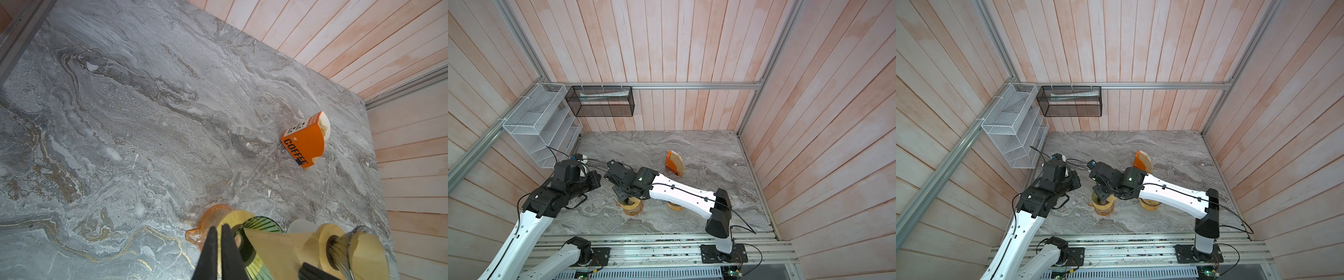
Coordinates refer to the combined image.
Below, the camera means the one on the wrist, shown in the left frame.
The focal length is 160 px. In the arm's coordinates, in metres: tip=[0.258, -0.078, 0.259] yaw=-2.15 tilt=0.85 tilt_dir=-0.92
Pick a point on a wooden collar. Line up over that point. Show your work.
Wooden collar: at (236, 218)
Where the gripper would land: (171, 211)
Error right in the picture ≈ 0.092 m
Error up in the picture ≈ -0.008 m
Picture right, in the arm's axes = (cos(yaw), sin(yaw)) = (cos(-2.15), sin(-2.15)) = (-0.547, -0.837)
Picture up, in the arm's axes = (-sin(yaw), cos(yaw)) = (0.837, -0.547)
Move = error right · picture right + error up · picture up = 0.092 · (-0.547, -0.837) + (-0.008) · (0.837, -0.547) = (-0.057, -0.073) m
New position = tip + move = (0.258, -0.078) + (-0.057, -0.073) = (0.201, -0.151) m
Distance to move = √((-0.057)² + (-0.073)²) = 0.093 m
Lined up before moving (within 0.02 m)? 0.093 ≥ 0.02, so no
